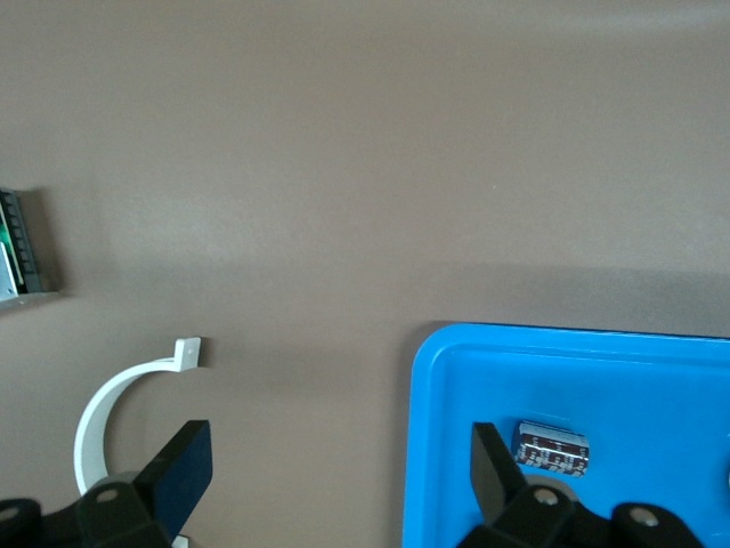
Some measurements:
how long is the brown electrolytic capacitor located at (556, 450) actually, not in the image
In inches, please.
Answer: 2.0 in
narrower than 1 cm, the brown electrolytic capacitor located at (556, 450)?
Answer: no
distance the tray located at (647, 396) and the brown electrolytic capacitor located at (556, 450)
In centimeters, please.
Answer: 8.3 cm
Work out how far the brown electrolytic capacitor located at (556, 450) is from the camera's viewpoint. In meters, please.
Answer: 0.303 m
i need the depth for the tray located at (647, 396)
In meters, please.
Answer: 0.321 m
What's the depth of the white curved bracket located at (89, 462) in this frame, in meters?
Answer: 0.363 m
